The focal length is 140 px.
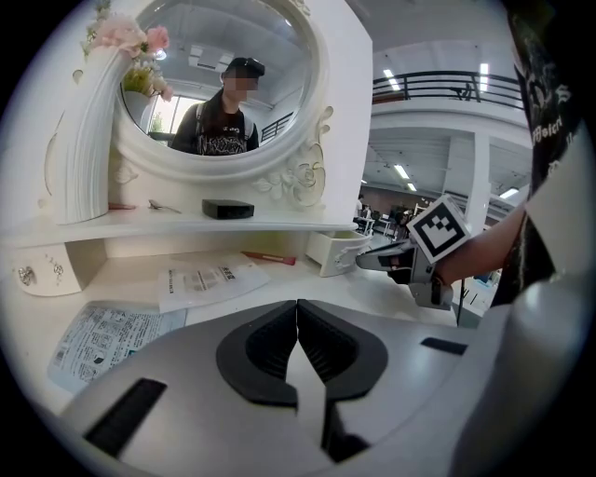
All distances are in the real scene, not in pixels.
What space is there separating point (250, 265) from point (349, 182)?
19.64 inches

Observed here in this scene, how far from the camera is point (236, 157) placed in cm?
23.1

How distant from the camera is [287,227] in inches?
8.82

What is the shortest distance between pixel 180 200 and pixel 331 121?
44.7 centimetres

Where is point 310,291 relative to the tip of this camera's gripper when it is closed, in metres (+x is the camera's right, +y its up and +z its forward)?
(0.014, -0.033, 0.102)

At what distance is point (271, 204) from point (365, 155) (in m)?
0.549

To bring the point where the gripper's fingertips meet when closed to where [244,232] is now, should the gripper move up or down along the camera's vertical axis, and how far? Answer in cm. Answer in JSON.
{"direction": "up", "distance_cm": 6.2}

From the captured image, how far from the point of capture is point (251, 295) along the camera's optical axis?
17.7cm

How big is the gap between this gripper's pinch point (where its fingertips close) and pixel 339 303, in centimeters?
11.1

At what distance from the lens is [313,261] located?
31.1 cm

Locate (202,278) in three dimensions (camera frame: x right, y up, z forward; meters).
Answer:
(-0.140, -0.062, 0.181)

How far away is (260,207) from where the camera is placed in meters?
0.314

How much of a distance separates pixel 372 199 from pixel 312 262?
4.738m

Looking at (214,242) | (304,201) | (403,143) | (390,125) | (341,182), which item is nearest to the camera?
(214,242)

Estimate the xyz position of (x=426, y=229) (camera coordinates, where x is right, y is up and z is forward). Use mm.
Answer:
(169, 9, 145)

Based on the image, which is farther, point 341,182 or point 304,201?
point 341,182

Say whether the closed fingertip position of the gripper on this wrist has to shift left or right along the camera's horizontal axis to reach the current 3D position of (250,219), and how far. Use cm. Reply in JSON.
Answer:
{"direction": "left", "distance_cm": 7.9}

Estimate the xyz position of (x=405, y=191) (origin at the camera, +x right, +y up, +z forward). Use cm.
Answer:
(344.3, 142.3, 368.5)

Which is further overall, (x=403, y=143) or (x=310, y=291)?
(x=403, y=143)

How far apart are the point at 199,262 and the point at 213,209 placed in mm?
111

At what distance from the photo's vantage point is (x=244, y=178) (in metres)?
0.261

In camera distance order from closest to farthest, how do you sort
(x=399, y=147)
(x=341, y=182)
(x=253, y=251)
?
(x=253, y=251) → (x=341, y=182) → (x=399, y=147)

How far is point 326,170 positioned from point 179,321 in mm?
467

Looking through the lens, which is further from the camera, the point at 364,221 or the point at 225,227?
the point at 364,221

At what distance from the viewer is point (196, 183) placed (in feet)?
0.677

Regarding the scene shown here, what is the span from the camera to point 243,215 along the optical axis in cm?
20.1

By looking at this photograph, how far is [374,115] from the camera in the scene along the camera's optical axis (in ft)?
6.031
